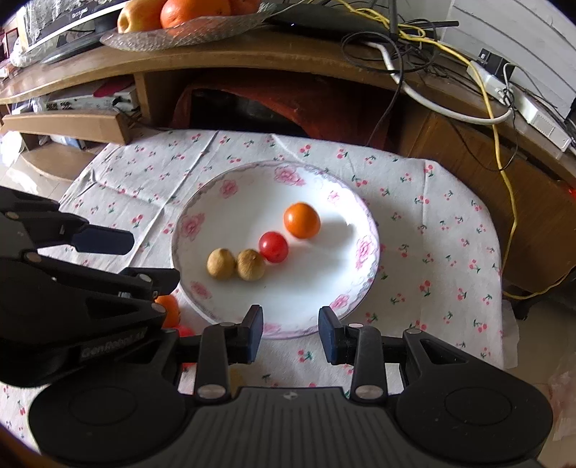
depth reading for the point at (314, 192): 27.8 cm
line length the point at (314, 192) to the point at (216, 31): 22.7 cm
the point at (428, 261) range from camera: 26.0 cm
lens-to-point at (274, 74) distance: 36.9 cm
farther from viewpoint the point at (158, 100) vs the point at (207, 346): the point at (158, 100)
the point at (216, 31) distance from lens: 22.3 cm
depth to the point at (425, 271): 25.4 cm
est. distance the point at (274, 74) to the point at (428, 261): 36.1 cm
